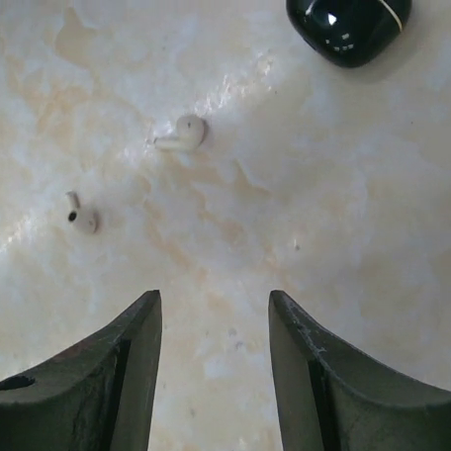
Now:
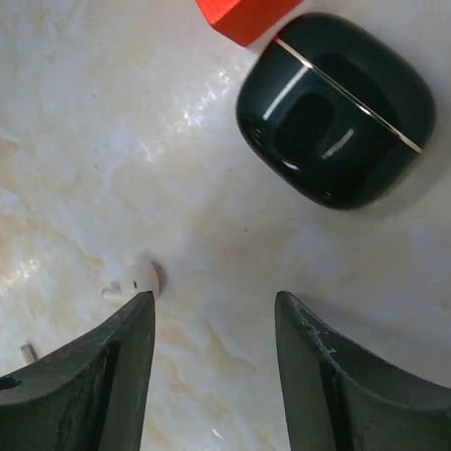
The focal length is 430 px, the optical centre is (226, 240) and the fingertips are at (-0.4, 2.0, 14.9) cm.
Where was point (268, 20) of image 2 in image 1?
out of view
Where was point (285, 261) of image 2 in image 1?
[299, 115]
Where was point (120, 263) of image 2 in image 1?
[170, 121]
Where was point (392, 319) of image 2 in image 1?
[370, 152]
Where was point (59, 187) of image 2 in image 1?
[129, 63]
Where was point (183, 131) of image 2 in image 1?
[241, 22]
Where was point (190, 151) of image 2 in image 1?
[243, 37]
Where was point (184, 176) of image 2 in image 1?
[235, 55]
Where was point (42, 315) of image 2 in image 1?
[91, 168]
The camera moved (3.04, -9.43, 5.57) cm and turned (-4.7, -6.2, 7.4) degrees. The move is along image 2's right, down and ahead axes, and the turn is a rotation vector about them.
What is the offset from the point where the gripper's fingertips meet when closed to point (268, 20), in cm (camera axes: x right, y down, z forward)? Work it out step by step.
In image 1: out of view, so can't triangulate
Estimated depth ~ 13.4 cm
Right of the camera = (x - centre x) * depth / focal length = (268 - 226) * 13.4 / 430 = 1.3 cm
Down from the camera = (y - centre y) * depth / focal length = (20 - 240) * 13.4 / 430 = -6.9 cm
Offset = (right, down, depth) - fingertips = (1.3, -6.9, 13.4) - (-0.4, 2.0, 14.9) = (1.7, -8.9, -1.5) cm
Is that point where the fingertips would close? no
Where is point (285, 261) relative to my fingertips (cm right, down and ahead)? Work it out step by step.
In image 1: (299, 115)
Lens distortion: small
Without the rotation = (299, 115) rotated by (4.7, 6.2, -7.4) degrees = (331, 60)
Disparity in y = 60 - 261 = -201 px
Pixels from centre = 60 - 240 = -180 px
Depth = (focal length * move down - pixels from centre * move ahead) / disparity = (430 * (-9.43) - (-180) * 5.57) / (-201) = (-4054.9 - (-1002.6)) / (-201) = -3052.3 / (-201) = 15.2 cm
Right of the camera = (x - centre x) * depth / focal length = (285 - 226) * 15.2 / 430 = 2.1 cm
Down from the camera = (y - centre y) * depth / focal length = (261 - 240) * 15.2 / 430 = 0.7 cm
Offset = (right, down, depth) - fingertips = (2.1, 0.7, 15.2) - (-0.4, 2.0, 14.9) = (2.5, -1.3, 0.3) cm
Is that point where the fingertips would close? maybe
